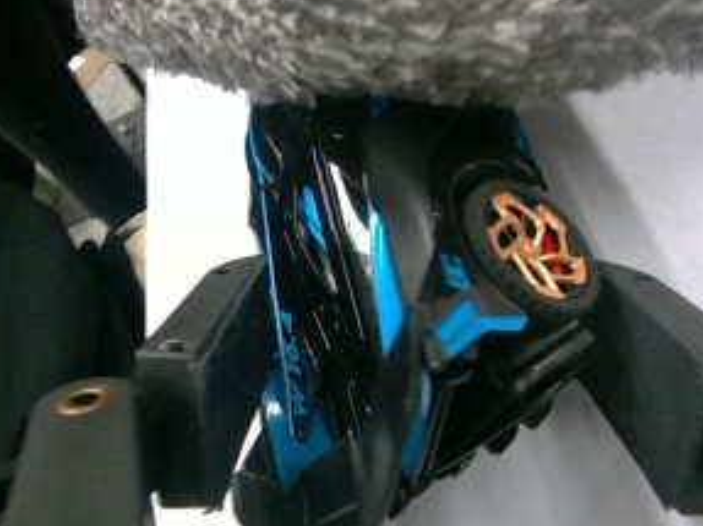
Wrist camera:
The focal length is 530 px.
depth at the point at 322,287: 82 mm
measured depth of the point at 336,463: 73 mm
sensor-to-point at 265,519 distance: 81 mm
